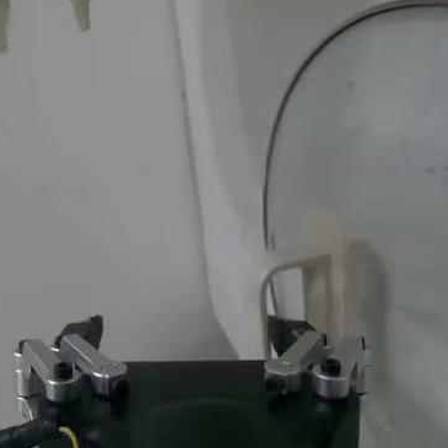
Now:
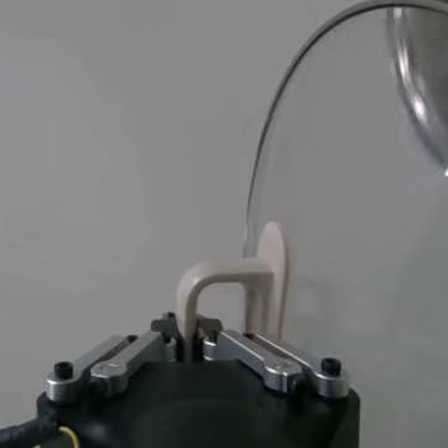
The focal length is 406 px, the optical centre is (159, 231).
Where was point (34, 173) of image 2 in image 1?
out of view
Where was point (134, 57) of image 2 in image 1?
out of view
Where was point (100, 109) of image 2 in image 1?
out of view
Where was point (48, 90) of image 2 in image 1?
out of view
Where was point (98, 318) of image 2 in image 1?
out of view
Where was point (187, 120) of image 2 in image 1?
out of view
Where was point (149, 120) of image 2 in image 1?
out of view
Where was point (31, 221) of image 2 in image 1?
out of view
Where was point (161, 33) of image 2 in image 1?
out of view
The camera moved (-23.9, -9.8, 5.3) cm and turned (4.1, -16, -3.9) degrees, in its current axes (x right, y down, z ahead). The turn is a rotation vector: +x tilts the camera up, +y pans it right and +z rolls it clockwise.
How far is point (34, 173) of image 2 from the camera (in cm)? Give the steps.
Match in image 1: out of view, so can't triangulate
Estimated depth ≈ 61.2 cm
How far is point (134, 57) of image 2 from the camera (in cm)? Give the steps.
Match in image 1: out of view, so can't triangulate
Estimated depth ≈ 56.2 cm
